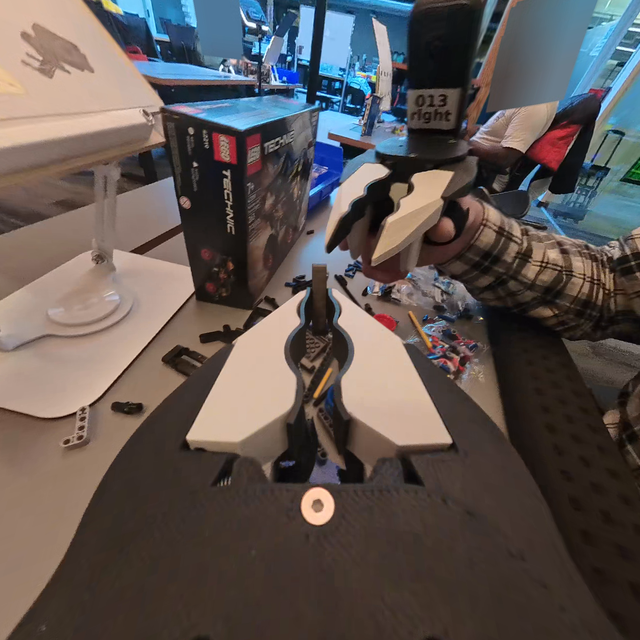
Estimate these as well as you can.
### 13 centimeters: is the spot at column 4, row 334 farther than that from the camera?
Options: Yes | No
Yes

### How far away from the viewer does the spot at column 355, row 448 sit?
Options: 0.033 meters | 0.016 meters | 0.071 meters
0.071 meters

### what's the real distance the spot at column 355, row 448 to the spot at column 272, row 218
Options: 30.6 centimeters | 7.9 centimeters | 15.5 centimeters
30.6 centimeters

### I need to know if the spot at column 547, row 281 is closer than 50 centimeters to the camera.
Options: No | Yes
Yes

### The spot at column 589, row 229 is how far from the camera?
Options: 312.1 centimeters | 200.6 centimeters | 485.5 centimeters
312.1 centimeters

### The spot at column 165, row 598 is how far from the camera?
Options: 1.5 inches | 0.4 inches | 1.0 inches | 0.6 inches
1.5 inches

